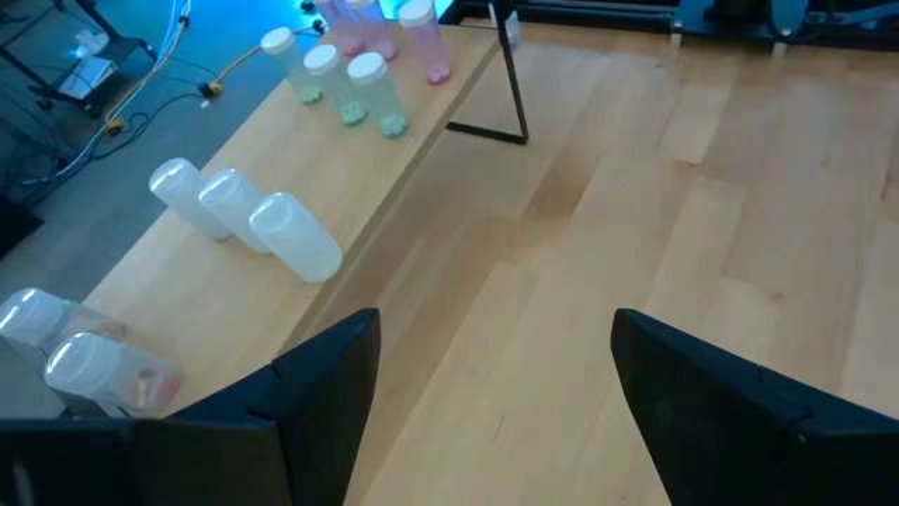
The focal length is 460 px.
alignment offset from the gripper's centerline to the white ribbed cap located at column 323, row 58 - Left by 10.8 cm; up by 8.0 cm.
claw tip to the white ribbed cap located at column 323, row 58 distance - 30.4 cm.
